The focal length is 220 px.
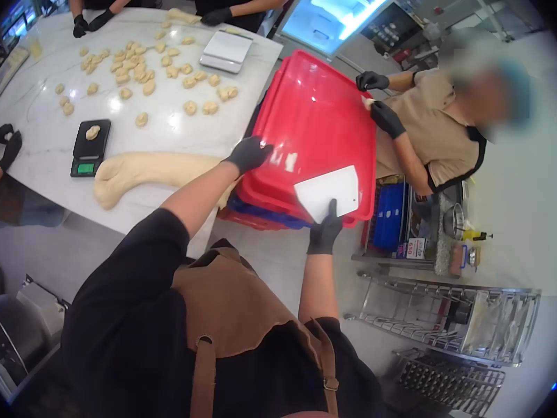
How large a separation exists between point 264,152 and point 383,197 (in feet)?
5.823

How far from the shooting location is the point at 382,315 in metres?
2.084

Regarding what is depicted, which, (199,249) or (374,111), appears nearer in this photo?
(199,249)

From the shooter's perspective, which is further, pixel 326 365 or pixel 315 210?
pixel 315 210

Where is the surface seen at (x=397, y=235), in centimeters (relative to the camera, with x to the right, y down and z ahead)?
(106.5, 23.3, 170.9)

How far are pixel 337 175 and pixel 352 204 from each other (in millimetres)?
94

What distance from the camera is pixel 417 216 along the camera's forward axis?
1.778 meters

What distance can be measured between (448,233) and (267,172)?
1.306 meters

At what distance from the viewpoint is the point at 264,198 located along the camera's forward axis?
60.4 cm

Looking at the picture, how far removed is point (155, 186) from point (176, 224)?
0.856 ft

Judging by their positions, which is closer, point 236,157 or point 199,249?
point 236,157

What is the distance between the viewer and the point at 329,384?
194 mm

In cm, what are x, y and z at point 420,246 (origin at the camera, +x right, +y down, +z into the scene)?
(101.9, 26.6, 128.1)

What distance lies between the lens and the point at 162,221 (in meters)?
0.344

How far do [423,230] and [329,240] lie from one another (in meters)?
1.762

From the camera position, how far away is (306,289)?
52.2 centimetres

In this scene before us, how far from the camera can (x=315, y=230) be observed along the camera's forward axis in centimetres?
57.4

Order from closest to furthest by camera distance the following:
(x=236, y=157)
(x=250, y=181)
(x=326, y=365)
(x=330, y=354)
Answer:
1. (x=326, y=365)
2. (x=330, y=354)
3. (x=236, y=157)
4. (x=250, y=181)

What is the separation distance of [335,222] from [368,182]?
24.0 centimetres

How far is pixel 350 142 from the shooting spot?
2.255ft

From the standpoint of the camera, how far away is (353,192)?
600 millimetres

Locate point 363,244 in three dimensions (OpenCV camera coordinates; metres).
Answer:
(0.826, 0.339, 1.939)

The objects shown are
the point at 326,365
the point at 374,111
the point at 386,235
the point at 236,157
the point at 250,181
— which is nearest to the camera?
the point at 326,365
